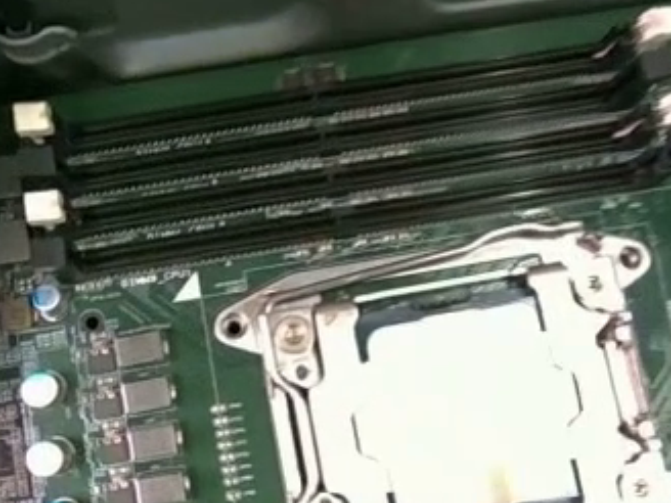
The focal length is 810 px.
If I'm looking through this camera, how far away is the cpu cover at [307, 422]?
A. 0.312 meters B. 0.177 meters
B. 0.177 meters

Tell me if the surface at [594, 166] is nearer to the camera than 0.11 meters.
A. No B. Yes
A. No

